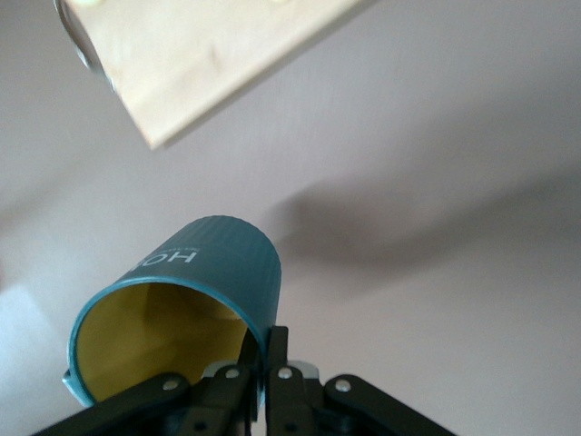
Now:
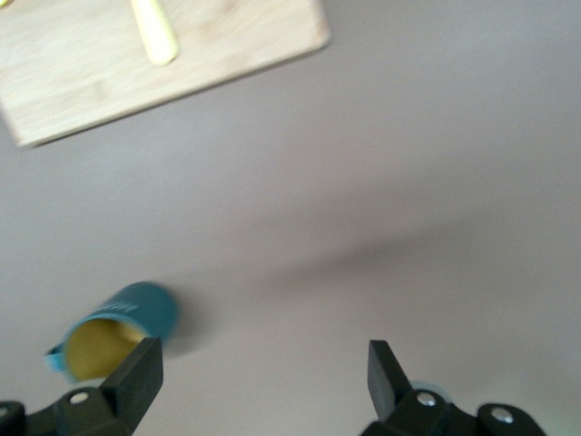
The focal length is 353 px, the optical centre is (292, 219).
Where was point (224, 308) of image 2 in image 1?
[402, 314]
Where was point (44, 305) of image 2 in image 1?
hidden
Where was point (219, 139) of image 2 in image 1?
[372, 88]
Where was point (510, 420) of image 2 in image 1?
on the gripper
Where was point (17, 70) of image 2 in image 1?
[133, 60]
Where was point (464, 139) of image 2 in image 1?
out of view
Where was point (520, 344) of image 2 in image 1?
out of view
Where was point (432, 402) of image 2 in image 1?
on the gripper
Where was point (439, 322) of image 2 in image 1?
out of view
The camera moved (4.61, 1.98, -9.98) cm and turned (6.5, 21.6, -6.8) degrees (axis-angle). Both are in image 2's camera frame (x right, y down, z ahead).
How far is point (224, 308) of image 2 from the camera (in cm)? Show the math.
Match in image 1: (402, 314)
Lens distortion: small
With the camera's turn undone = (402, 314) rotated by (-6.5, -21.6, 6.8) degrees = (253, 359)
Disparity in y = 359 - 308 = 51 px
Pixels from centre = 359 - 219 = 140 px
Depth = (focal length * move down - pixels from centre * move ahead) / disparity = (353 * 1.98 - 140 * (-9.98)) / 51 = (698.94 - (-1397.2)) / 51 = 2096.14 / 51 = 41.1 cm
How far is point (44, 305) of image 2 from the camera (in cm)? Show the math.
Match in image 1: hidden, so can't triangulate
Estimated depth: about 39.9 cm
